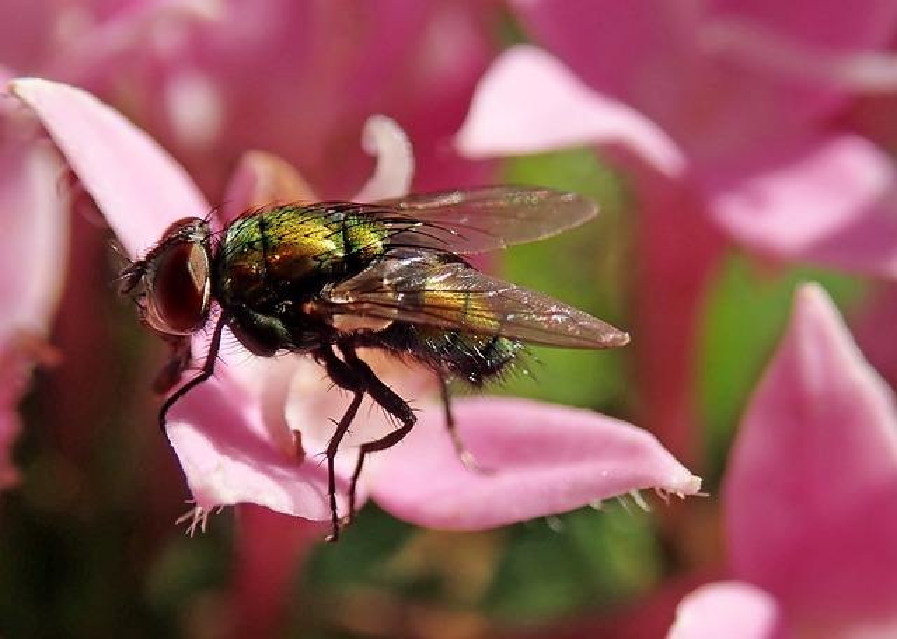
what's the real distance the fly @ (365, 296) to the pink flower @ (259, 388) 0.3 cm
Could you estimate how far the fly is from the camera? 4.5 cm
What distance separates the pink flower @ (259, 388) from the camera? 4.7 cm
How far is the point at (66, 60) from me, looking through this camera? 4.9 cm
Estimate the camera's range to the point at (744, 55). 5.3 cm
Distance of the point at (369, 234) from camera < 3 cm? no
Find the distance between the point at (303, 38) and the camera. 5.5 cm
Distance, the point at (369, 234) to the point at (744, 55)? 1.1 cm
